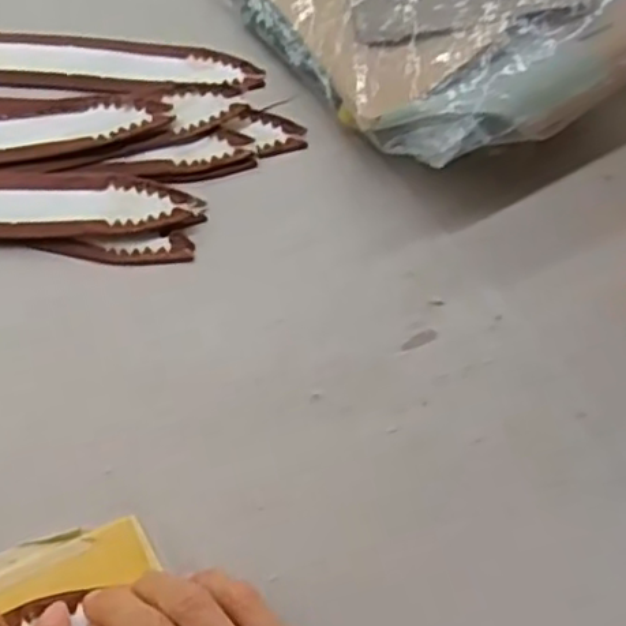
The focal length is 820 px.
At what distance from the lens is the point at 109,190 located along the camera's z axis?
0.418m

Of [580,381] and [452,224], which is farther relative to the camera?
[452,224]

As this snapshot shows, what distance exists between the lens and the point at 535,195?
19.44 inches

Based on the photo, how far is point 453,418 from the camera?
39.7 cm

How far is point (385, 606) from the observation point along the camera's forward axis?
34.4 centimetres

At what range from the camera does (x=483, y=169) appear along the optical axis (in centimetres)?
49.2

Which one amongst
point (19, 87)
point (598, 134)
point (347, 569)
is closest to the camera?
point (347, 569)

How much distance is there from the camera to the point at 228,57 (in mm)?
500

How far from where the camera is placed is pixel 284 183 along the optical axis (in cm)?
46.1

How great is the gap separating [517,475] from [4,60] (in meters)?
0.359

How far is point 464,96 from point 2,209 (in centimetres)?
24.3

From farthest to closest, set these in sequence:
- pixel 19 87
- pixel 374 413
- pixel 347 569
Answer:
1. pixel 19 87
2. pixel 374 413
3. pixel 347 569

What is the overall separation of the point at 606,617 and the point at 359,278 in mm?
193

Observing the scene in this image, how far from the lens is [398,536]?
0.362 metres

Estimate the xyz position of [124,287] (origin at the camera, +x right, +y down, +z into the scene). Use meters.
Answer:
(-0.094, -0.013, 0.402)

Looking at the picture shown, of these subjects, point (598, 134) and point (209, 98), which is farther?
point (598, 134)

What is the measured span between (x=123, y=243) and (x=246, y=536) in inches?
6.45

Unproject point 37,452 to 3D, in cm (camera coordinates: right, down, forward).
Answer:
(-12.5, 6.3, 35.4)

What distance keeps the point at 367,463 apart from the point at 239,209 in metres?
0.156

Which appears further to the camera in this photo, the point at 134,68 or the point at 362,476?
the point at 134,68

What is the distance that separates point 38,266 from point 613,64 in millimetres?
315

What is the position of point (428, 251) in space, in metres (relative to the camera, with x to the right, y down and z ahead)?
(0.059, -0.031, 0.452)

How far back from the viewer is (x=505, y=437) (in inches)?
15.58
